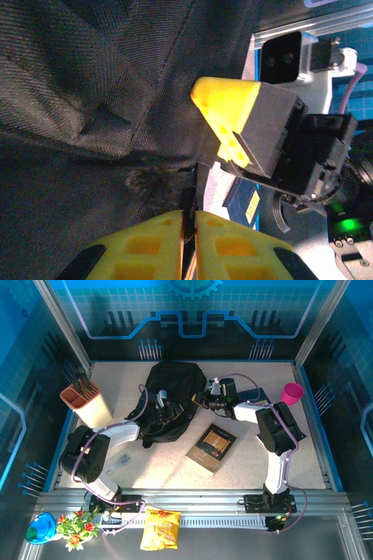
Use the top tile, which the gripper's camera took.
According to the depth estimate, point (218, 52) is 15.0 centimetres from the camera.
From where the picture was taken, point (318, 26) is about 64.8 centimetres away.
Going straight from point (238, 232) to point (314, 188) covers 9.5 centimetres.
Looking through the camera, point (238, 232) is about 7.1 centimetres away.
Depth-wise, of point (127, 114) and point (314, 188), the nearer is point (127, 114).
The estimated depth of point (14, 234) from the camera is 9.3 centimetres.
